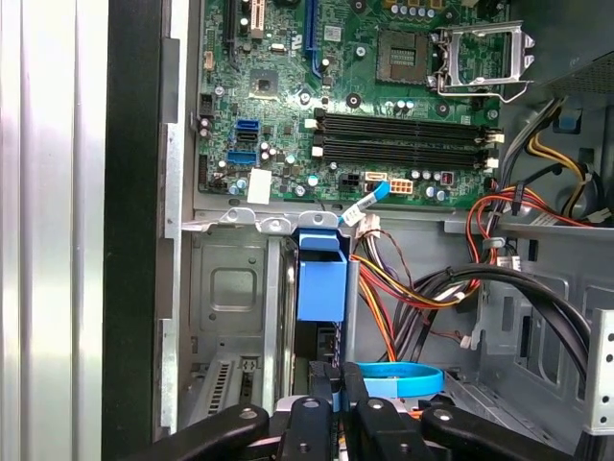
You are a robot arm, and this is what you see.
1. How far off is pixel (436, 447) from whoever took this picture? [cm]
Somewhere near 10.2 centimetres.
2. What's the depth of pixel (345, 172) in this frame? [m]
It's 0.304 metres away.
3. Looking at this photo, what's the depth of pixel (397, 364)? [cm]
Depth: 21.1 centimetres.
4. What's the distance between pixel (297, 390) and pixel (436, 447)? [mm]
Just about 82 millimetres.
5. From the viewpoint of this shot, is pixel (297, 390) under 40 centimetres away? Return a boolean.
True
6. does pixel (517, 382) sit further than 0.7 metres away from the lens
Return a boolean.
False
